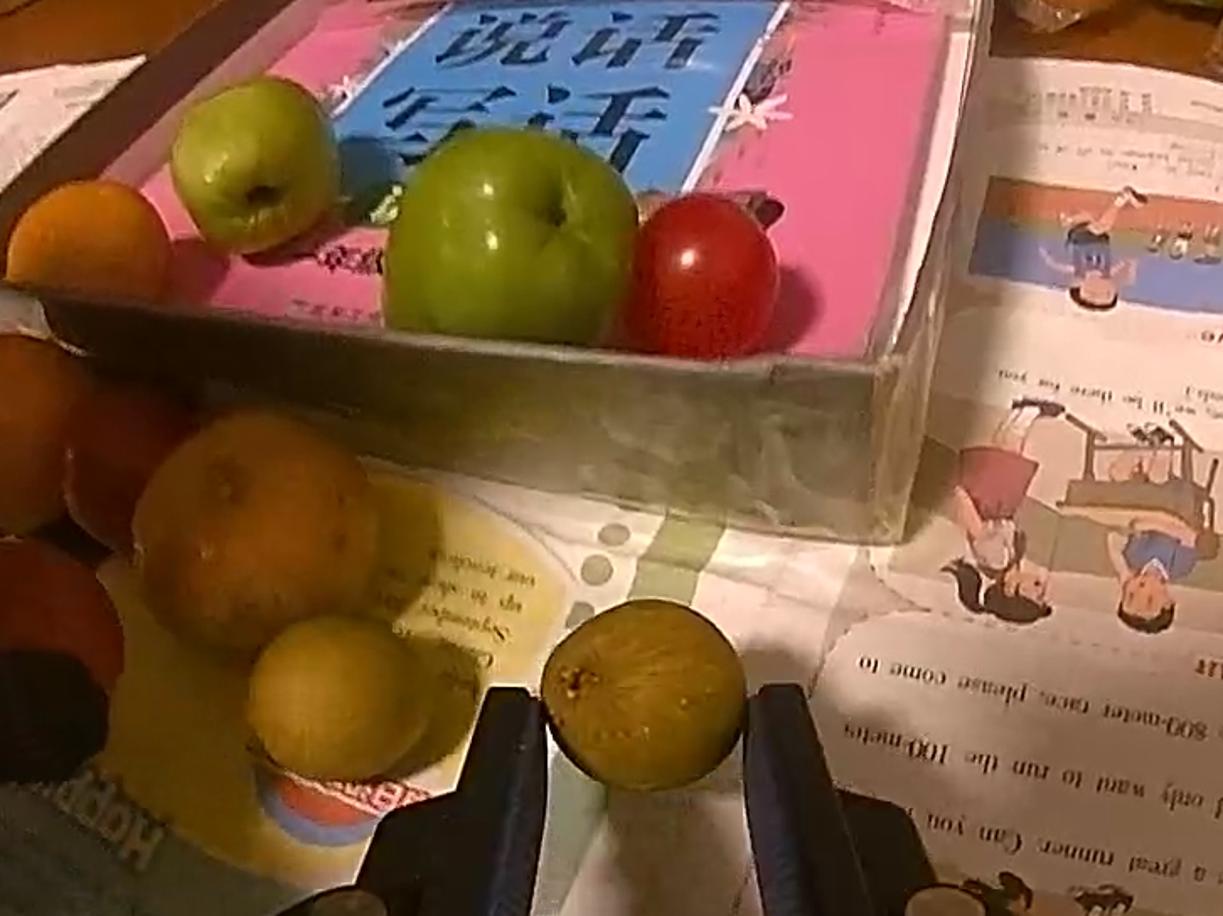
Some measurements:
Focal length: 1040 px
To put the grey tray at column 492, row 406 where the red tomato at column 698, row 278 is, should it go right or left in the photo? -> Right.
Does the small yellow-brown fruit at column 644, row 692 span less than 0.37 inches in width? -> No.
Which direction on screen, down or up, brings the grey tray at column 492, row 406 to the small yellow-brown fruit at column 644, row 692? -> Down.
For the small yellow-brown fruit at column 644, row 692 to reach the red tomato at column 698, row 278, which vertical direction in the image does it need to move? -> Up.
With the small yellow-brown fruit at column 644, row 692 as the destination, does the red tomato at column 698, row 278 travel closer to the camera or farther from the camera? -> Closer.
